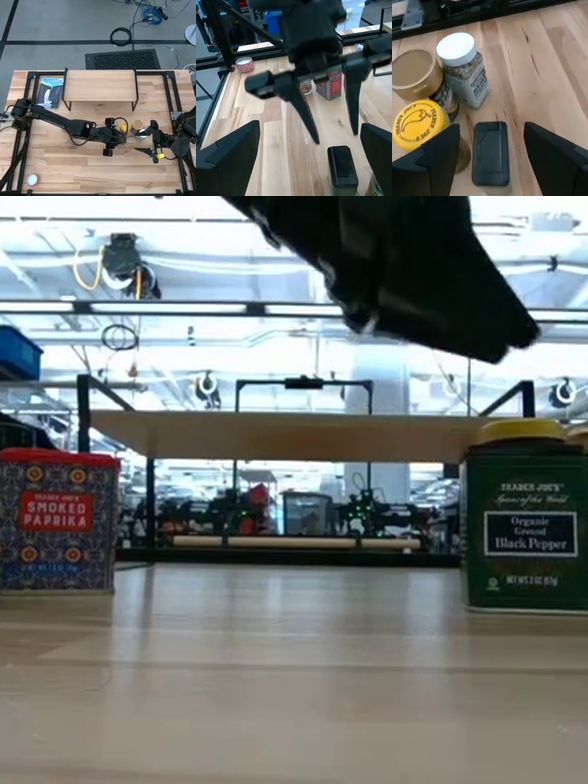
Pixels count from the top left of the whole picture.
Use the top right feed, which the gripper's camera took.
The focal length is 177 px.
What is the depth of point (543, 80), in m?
0.28
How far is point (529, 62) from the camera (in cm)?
30.6
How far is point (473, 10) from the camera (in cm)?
39.4
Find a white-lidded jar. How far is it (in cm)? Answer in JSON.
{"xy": [461, 62], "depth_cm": 19.5}
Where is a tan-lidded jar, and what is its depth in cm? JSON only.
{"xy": [414, 73], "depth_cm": 18.7}
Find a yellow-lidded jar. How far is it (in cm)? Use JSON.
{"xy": [420, 125], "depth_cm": 14.9}
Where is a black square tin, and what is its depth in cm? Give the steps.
Location: (490, 155)
Endpoints: (490, 121), (490, 185)
Size in the image = 185 − 121 = 64 px
True size ≈ 5.6 cm
Distance from the camera = focal length × true size / size in the image = 177 × 5.6 / 64 = 15.5 cm
